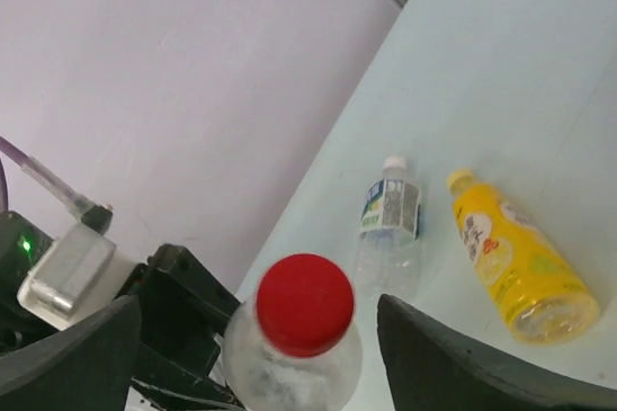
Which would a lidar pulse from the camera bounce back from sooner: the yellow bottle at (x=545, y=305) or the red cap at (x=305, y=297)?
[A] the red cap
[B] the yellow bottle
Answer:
[A]
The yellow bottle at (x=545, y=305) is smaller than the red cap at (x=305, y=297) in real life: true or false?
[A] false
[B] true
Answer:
[A]
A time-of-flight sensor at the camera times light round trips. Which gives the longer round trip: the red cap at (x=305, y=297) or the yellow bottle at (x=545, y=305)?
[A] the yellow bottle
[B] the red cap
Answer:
[A]
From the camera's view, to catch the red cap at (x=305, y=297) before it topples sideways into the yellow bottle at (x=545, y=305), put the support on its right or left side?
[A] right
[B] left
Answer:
[A]
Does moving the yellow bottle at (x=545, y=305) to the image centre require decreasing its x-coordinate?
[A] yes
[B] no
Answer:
[A]
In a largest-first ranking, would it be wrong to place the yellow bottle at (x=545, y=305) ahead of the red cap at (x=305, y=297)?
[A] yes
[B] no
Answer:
[B]
